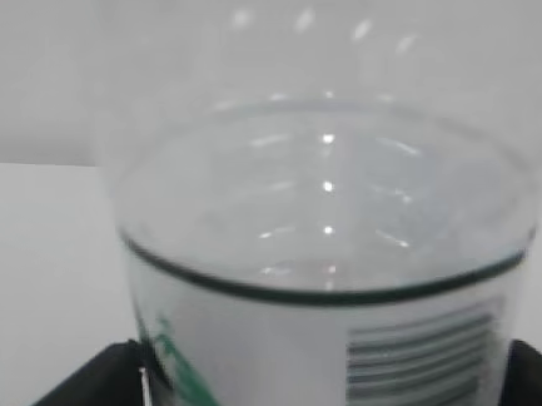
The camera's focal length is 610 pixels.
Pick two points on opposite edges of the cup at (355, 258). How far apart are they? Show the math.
Actual span: about 17.6 cm
Edge pixels: (127, 258), (523, 258)
Span in pixels = 523 - 127 = 396 px
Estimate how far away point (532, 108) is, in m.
0.317
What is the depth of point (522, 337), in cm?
23.9
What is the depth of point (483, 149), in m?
0.334
